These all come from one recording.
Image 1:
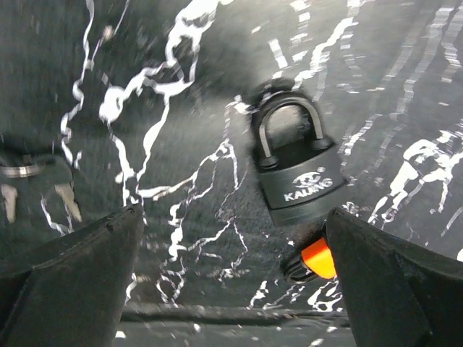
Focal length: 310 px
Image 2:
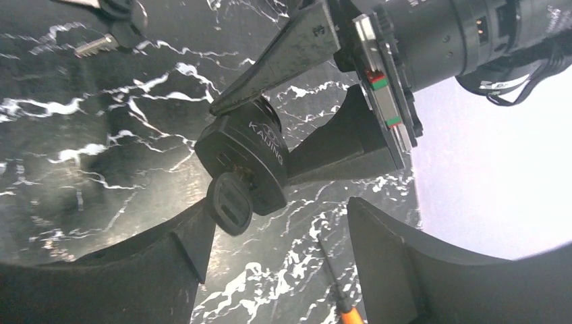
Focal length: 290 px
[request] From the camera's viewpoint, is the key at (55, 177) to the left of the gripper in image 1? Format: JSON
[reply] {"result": true}
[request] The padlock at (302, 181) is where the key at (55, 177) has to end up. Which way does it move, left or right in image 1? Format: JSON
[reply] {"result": "right"}
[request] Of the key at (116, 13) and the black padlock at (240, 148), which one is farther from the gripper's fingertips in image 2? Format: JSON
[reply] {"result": "key"}
